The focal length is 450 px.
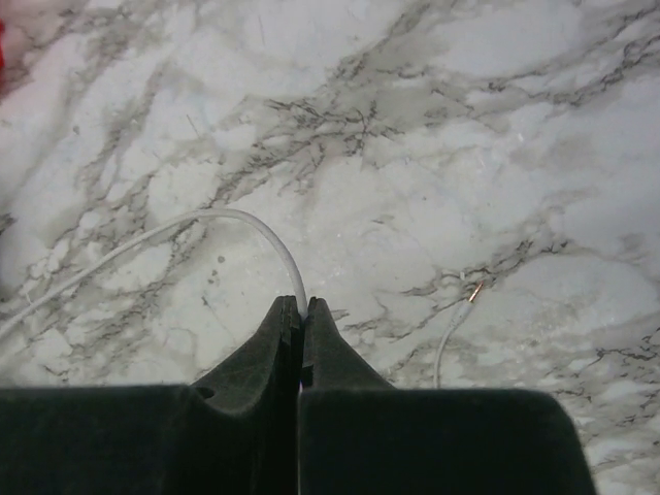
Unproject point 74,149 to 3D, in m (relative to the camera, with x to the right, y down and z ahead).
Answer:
(-0.210, -0.081, 0.362)

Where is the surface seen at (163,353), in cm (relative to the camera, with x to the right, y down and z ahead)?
(-13.3, 8.4, 35.3)

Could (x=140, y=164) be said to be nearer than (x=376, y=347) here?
No

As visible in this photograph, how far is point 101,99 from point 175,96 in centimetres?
7.0

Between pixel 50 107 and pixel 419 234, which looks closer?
pixel 419 234

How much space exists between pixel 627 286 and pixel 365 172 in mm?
167

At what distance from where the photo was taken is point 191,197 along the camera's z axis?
0.333 m

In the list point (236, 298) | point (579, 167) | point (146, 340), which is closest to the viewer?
point (579, 167)

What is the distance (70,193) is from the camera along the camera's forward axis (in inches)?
14.43

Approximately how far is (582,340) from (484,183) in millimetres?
109

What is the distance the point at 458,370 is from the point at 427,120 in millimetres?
160

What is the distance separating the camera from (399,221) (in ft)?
0.950

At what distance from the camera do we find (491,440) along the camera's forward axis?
1.23 inches

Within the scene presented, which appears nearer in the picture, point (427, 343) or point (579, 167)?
point (579, 167)

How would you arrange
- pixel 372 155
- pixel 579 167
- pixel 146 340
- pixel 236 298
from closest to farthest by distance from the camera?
pixel 579 167 → pixel 372 155 → pixel 236 298 → pixel 146 340

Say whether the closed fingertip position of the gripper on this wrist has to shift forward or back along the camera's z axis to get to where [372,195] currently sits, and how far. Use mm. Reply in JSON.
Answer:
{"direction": "forward", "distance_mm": 144}

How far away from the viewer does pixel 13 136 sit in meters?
0.380

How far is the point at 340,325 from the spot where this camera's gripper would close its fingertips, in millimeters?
163

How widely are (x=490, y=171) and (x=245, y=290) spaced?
0.184m

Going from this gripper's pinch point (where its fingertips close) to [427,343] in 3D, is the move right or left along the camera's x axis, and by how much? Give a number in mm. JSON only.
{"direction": "right", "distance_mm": 71}

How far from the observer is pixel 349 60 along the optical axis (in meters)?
0.290

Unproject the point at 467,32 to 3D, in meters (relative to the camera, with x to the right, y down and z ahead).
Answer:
(0.082, -0.129, 0.268)

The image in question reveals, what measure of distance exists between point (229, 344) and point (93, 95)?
0.226m

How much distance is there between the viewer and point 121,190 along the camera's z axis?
13.84 inches

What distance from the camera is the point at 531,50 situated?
10.20 inches

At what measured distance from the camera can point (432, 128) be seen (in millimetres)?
279

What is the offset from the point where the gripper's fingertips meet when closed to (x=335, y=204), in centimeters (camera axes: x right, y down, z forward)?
(1.2, -4.8, 15.2)
